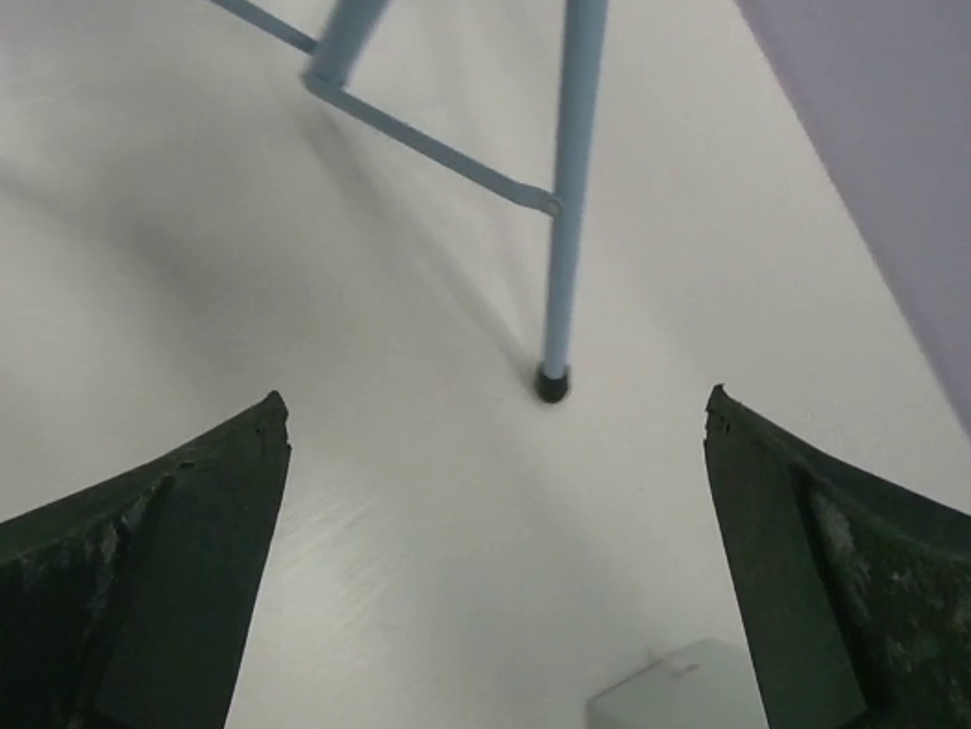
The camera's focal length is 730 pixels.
**Question:** Is the robot's tool lined up with the leg at pixel [587, 28], allowing 10 millimetres of error? Write 1 for yes and 0 for no.
**Answer:** 0

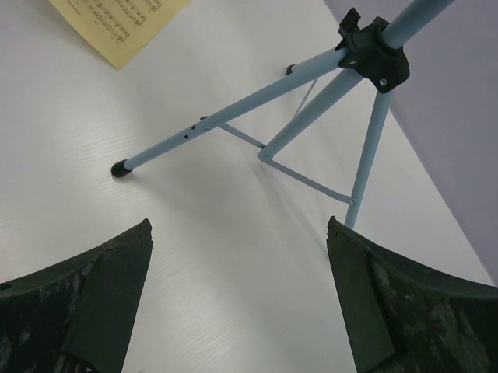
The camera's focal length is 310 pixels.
**Question:** Is the robot's tool lined up with the leg at pixel [325, 64], allowing 35 millimetres of error? Write 1 for yes and 0 for no.
**Answer:** 0

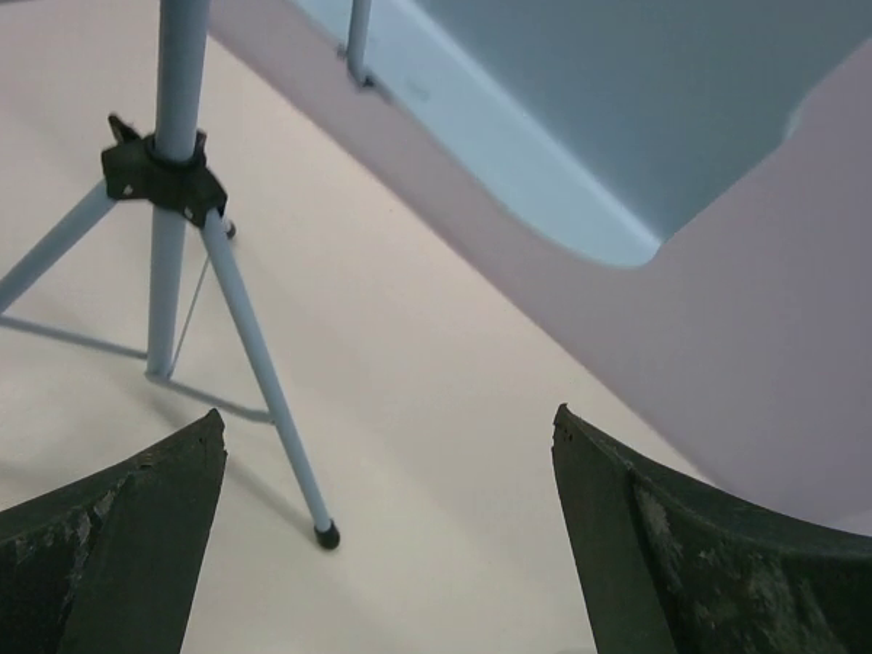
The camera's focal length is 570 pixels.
**Question:** Is the robot's tool lined up with the leg at pixel [214, 231], allowing 50 millimetres of error? Write 1 for yes and 0 for no.
**Answer:** 0

